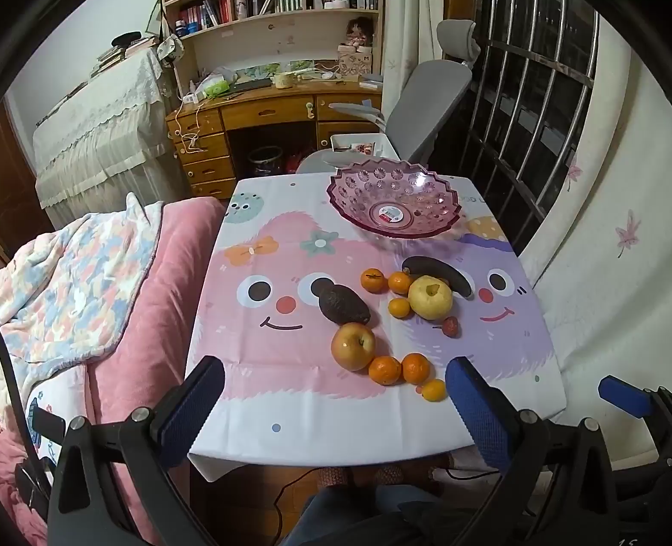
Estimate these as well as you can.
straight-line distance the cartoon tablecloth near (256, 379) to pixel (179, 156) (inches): 58
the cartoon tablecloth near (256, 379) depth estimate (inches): 14
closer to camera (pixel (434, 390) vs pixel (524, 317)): pixel (434, 390)
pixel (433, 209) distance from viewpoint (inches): 22
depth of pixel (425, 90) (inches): 28
